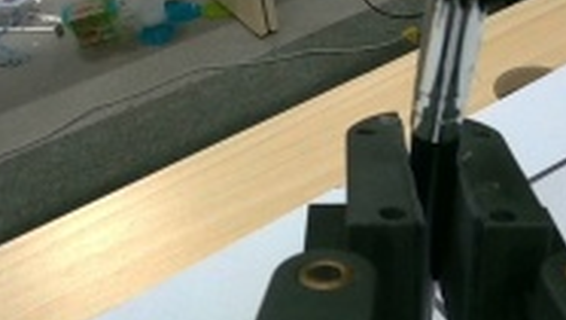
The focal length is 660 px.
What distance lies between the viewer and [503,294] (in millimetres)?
79

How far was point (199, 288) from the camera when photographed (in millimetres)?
297

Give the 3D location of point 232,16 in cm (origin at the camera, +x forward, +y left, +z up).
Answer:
(190.8, 13.7, 41.2)

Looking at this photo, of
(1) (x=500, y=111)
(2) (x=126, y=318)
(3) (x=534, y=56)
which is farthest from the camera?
(3) (x=534, y=56)

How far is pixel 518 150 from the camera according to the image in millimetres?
324

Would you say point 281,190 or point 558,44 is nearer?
point 281,190

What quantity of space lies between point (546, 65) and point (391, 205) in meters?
0.36

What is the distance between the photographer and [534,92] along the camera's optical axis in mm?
357

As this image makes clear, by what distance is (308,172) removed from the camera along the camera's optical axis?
14.64 inches

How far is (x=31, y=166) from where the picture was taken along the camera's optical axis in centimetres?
154.2

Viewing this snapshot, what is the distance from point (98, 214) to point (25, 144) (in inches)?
52.09

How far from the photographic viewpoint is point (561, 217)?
0.601 ft

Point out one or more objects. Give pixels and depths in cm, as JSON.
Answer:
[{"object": "thin dark pen", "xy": [448, 47], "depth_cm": 8.2}]

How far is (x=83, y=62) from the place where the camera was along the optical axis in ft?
6.07

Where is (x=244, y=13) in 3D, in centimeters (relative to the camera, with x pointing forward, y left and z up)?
(182.3, 9.8, 40.2)

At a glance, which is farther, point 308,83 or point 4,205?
point 308,83

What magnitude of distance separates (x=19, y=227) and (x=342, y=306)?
1.44 meters
